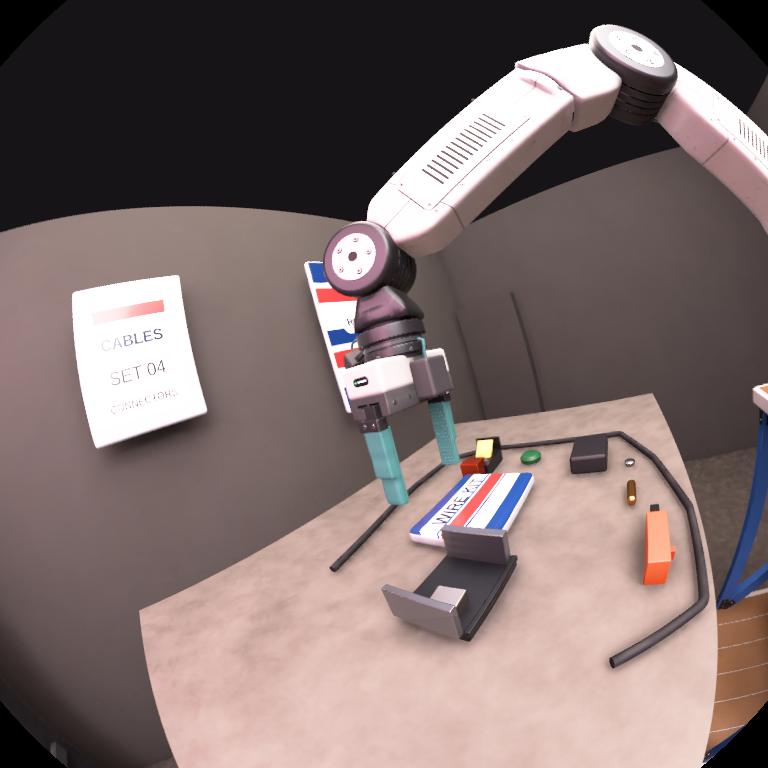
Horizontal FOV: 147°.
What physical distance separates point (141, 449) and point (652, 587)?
1.087 metres

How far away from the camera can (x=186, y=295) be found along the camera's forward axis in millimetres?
777

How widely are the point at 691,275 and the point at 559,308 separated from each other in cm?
90.2

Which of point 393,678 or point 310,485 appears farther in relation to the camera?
point 310,485

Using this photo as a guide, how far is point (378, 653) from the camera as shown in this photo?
28.5 cm

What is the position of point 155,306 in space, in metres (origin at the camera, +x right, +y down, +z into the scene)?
(-0.627, -0.213, 0.638)

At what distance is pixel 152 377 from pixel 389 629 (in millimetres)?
766

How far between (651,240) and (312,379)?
6.344 feet

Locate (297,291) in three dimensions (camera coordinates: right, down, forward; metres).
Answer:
(-0.335, -0.359, 1.093)

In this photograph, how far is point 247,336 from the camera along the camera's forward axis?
3.017 feet

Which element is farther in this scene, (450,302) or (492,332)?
(450,302)

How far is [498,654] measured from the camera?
0.232 meters

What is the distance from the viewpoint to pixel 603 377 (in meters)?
1.476

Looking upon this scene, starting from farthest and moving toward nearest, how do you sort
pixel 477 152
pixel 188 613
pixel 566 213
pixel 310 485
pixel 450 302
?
pixel 450 302
pixel 566 213
pixel 310 485
pixel 188 613
pixel 477 152

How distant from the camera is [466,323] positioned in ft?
6.272

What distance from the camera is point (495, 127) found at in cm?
19.4

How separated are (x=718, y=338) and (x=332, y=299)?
2091mm

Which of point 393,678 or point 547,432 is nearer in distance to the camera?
point 393,678

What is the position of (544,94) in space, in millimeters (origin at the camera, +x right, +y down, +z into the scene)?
(158, -285, 164)

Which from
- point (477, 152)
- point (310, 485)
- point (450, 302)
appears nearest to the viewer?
point (477, 152)

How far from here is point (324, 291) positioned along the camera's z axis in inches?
42.66

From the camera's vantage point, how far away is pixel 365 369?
9.98 inches

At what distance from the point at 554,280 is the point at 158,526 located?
2.165 metres
